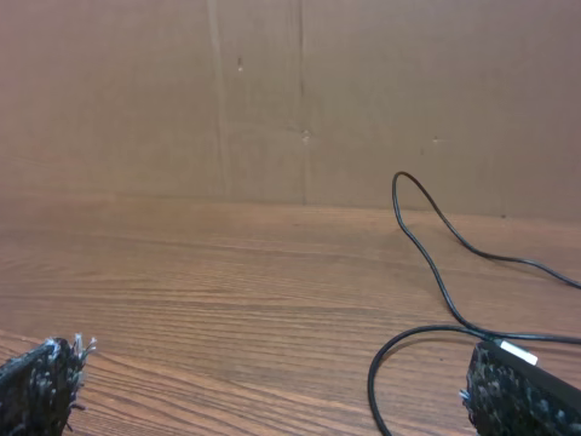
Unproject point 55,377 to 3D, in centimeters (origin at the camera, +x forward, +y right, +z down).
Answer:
(8.2, -5.0, 3.4)

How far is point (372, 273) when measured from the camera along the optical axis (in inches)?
18.27

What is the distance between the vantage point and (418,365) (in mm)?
334

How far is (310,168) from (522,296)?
346mm

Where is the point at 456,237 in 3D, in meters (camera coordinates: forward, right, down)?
(0.529, 0.221, 0.027)

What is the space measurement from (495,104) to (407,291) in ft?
0.957

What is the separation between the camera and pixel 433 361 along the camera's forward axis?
1.108 ft

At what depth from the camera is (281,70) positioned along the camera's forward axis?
58.7 cm

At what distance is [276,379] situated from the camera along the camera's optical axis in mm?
327

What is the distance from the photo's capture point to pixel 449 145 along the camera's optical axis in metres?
0.565

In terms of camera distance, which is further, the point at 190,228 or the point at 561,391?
the point at 190,228

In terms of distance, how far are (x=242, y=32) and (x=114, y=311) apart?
42.8cm

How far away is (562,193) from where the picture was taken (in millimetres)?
550

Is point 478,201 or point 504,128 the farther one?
point 478,201

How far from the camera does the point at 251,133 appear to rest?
640 mm

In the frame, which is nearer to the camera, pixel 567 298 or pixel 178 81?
pixel 567 298

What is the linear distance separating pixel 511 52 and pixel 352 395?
18.09 inches

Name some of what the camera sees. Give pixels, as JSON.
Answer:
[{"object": "cables", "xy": [459, 239]}]
